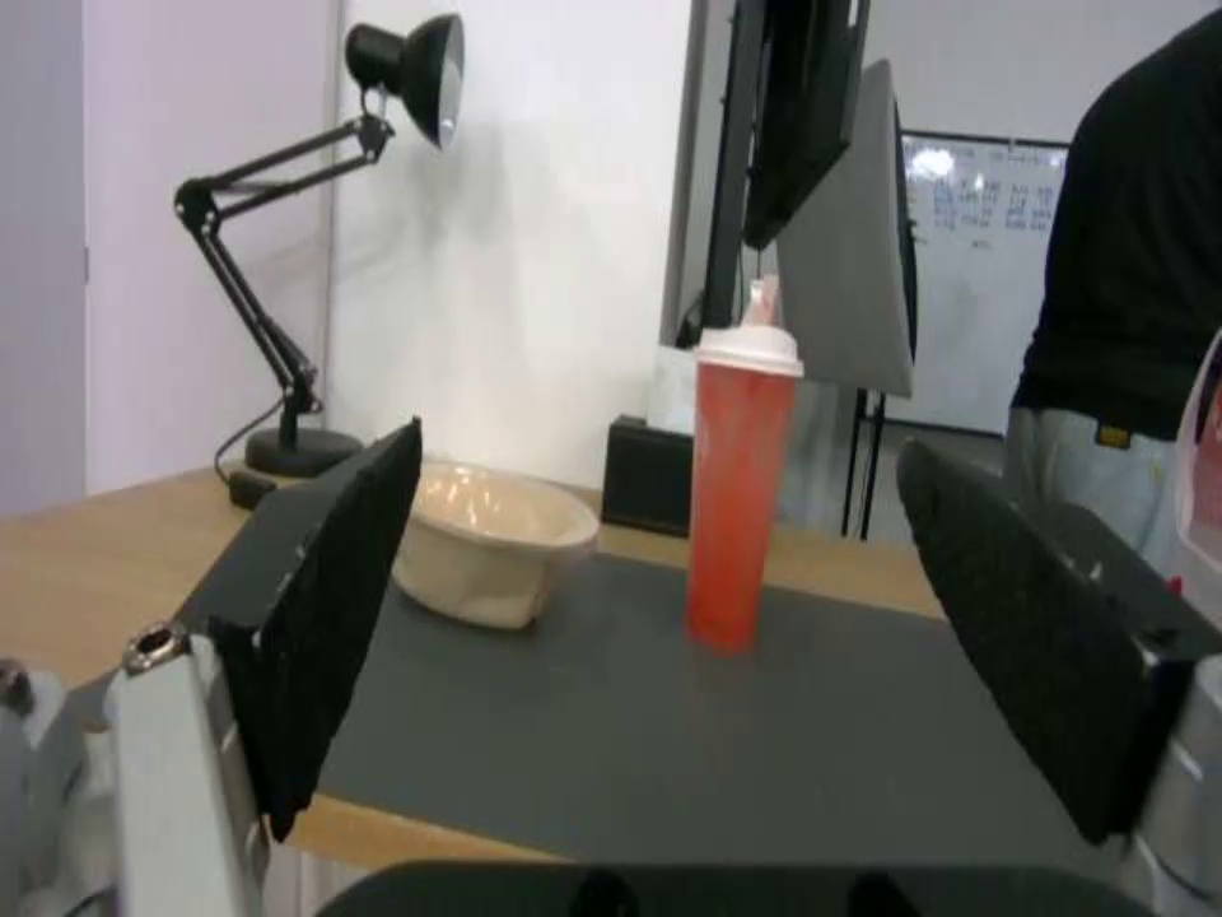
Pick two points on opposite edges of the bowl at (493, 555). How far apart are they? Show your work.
Real span ≈ 12.9 cm
Edge pixels: (475, 624), (517, 473)
Span in pixels = √((517 - 475)² + (624 - 473)²) = 157 px
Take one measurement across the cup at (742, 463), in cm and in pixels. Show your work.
Real span ≈ 6.8 cm
Edge pixels: (693, 462), (782, 465)
Span in pixels = √((782 - 693)² + (465 - 462)²) = 89 px
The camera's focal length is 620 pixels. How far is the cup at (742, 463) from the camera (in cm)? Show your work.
Distance from the camera = focal length · real span / span in pixels = 620 · 6.8 / 89 = 47.4 cm
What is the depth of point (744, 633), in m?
0.49
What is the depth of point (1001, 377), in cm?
257.6
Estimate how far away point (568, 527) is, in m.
0.51
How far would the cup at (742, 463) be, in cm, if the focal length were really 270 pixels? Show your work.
Distance from the camera = focal length · real span / span in pixels = 270 · 6.8 / 89 = 20.6 cm
